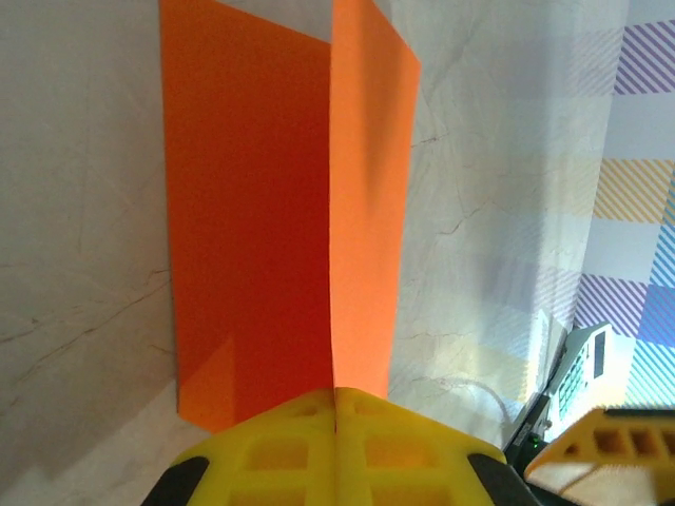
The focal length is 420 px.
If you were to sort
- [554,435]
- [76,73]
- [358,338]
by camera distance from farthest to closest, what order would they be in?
[554,435] → [358,338] → [76,73]

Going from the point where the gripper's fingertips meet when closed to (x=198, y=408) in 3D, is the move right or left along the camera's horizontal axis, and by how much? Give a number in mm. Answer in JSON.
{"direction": "left", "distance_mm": 34}

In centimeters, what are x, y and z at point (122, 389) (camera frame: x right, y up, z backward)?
(-4.6, -3.0, -9.1)

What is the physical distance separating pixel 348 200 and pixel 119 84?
70mm

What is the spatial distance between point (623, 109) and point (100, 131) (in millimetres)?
702

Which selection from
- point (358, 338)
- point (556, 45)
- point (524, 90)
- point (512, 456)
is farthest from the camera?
point (512, 456)

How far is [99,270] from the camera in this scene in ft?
0.27

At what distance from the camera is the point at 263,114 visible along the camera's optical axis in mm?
96

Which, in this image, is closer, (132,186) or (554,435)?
(132,186)

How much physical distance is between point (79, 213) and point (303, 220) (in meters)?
0.05

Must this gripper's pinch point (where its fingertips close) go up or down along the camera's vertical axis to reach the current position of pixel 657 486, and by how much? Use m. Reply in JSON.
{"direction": "down", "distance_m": 0.054}

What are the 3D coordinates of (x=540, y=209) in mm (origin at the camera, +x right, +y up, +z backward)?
(172, 37, -339)

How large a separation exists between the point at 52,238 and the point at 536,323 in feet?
1.38

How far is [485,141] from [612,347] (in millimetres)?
581

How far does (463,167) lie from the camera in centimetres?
20.8

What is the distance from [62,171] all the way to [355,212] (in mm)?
82

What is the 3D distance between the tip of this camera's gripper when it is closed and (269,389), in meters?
0.03

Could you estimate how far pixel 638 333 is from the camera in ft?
2.01

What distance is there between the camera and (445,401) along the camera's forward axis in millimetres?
248

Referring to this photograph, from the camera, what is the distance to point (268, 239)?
0.10 m

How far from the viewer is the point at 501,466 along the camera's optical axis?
6.1 centimetres

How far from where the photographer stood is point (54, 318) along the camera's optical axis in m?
0.08

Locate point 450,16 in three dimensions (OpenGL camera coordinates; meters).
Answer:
(0.050, 0.100, -0.172)

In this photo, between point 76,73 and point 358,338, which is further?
point 358,338

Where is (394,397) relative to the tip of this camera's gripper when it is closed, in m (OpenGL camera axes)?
(0.029, -0.033, -0.103)

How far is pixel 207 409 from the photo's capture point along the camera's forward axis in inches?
4.12
